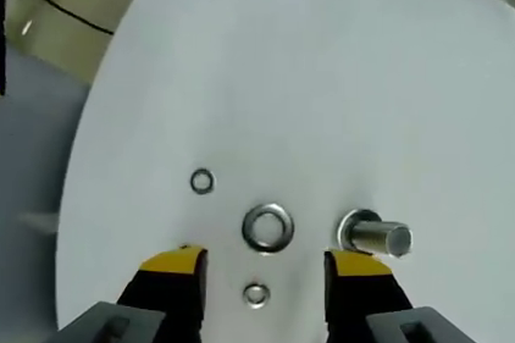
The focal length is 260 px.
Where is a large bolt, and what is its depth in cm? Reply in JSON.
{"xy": [374, 237], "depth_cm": 12.0}
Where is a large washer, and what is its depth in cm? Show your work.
Location: (269, 227)
Edges: (242, 228), (293, 228)
Size in pixels = 293 − 242 = 51 px
True size ≈ 3.6 cm
Distance from the camera = focal length × true size ÷ size in pixels = 260 × 3.6 ÷ 51 = 18.4 cm
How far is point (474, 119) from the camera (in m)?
0.190
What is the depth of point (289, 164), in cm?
18.7
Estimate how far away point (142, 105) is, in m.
0.207
